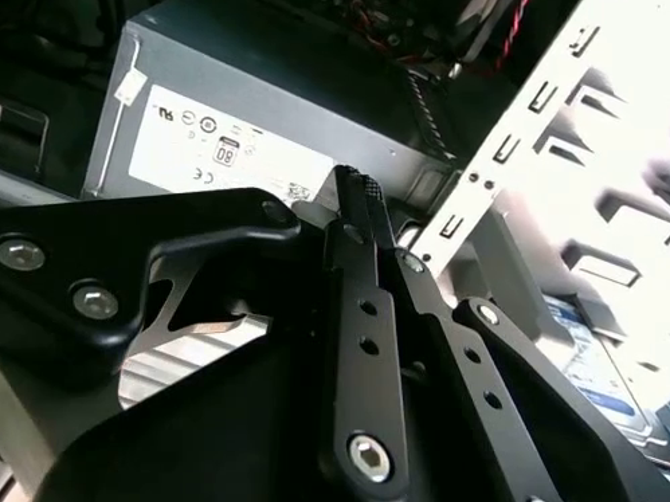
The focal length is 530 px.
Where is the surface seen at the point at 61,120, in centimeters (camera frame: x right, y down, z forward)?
(-15.9, -7.6, 29.8)

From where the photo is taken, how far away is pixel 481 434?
77 millimetres

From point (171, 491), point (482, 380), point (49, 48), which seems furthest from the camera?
point (49, 48)

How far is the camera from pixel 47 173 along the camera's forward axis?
225mm

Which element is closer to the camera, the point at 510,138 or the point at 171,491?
the point at 171,491

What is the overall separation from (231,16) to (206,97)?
75 millimetres

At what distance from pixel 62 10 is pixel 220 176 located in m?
0.197

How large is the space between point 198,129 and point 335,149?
56mm

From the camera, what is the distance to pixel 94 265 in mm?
79

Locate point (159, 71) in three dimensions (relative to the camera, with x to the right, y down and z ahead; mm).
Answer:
(-67, -68, 196)

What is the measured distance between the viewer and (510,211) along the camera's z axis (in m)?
0.404

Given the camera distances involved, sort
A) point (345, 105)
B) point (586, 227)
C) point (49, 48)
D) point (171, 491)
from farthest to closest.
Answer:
1. point (586, 227)
2. point (49, 48)
3. point (345, 105)
4. point (171, 491)

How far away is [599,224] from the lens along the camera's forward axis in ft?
1.345

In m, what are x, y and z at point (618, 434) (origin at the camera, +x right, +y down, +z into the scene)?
(0.049, 0.032, 0.095)

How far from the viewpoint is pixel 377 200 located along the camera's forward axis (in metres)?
0.152

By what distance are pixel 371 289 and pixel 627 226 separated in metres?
0.365

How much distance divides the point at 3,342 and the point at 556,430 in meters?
0.092

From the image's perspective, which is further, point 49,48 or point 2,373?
point 49,48

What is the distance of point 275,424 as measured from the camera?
0.073m

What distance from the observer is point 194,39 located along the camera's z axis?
0.201 meters

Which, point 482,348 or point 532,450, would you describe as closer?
point 532,450

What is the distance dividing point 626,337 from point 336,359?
1.367ft

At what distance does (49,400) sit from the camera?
0.229 ft
